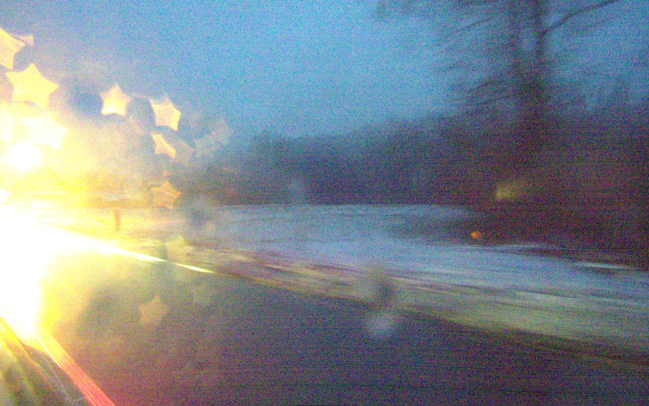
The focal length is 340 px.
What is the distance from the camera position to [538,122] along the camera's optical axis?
1506cm

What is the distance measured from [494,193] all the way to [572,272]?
607 centimetres

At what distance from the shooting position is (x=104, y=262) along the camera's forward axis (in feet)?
31.0

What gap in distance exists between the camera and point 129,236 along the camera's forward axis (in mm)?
14646

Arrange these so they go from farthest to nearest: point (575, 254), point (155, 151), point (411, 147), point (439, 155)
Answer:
point (411, 147), point (439, 155), point (575, 254), point (155, 151)

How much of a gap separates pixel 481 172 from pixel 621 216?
14.2 feet

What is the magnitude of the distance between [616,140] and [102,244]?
58.2 ft

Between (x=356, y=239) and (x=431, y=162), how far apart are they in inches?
179

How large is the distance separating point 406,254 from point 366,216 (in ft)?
75.7

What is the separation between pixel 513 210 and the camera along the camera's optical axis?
39.2ft

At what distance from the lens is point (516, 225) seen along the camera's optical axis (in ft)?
35.6

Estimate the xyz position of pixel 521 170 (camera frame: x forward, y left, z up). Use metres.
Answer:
(11.60, -6.93, 1.07)

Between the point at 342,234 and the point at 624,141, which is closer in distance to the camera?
the point at 624,141

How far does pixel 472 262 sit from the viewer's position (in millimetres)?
7020

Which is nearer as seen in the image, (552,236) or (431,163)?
(552,236)

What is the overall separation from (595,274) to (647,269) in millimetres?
675

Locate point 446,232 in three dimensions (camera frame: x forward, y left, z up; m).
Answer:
(15.56, -5.84, -1.39)

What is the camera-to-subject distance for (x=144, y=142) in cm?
296

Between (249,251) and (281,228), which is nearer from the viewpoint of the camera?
(249,251)

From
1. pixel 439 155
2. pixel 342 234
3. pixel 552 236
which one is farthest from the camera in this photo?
pixel 342 234

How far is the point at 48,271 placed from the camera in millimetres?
8232

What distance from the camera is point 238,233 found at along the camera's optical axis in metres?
18.9

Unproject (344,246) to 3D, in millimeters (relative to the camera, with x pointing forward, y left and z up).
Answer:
(11268, -832, -1450)
